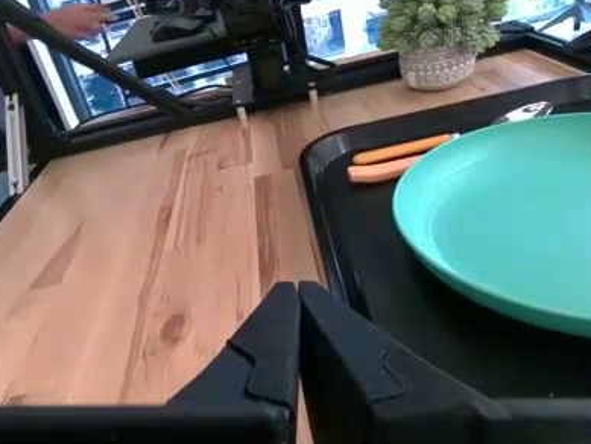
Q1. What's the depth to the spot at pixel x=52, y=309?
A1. I'd estimate 40.1 centimetres.

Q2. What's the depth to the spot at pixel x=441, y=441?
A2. I'd estimate 4.5 centimetres.

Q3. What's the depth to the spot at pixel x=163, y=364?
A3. I'd estimate 32.5 centimetres.

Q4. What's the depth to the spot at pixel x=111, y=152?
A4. I'd estimate 71.2 centimetres.

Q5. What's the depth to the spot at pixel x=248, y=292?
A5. I'd estimate 37.5 centimetres.

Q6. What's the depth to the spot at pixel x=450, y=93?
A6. I'd estimate 63.8 centimetres.

